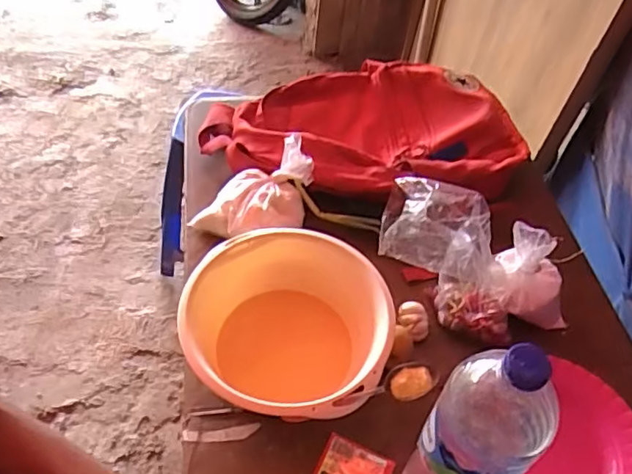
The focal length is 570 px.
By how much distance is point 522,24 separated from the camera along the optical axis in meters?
1.39

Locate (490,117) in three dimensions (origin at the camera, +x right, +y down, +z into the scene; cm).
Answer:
(29.6, -20.2, 97.3)

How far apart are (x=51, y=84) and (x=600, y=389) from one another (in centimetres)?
220.5

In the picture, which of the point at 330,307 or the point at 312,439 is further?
the point at 330,307

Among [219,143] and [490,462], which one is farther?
[219,143]

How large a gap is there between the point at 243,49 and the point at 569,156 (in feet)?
5.14

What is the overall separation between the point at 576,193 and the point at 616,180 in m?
0.19

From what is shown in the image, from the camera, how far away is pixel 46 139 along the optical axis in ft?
6.77

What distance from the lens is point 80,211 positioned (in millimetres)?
1851

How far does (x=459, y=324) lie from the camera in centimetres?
76.0

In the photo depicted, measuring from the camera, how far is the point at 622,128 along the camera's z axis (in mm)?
1148

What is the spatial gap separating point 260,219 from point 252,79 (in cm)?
179.4

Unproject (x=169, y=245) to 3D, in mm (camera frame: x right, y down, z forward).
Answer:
(-411, 24, 1609)

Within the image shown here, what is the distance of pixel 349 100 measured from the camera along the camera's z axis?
1.03 meters

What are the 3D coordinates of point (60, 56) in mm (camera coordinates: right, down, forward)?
(-1051, -742, 2363)

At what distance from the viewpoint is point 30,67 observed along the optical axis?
7.409 feet

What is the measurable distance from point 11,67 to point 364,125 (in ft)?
6.16

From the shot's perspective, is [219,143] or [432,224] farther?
[219,143]

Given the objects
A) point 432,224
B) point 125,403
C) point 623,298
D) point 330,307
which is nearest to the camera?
point 432,224

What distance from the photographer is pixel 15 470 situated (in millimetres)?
338

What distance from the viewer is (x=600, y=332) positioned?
0.81m

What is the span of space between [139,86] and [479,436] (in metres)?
2.15

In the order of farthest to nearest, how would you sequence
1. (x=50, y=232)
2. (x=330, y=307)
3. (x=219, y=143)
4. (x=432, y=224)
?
(x=50, y=232) → (x=219, y=143) → (x=330, y=307) → (x=432, y=224)
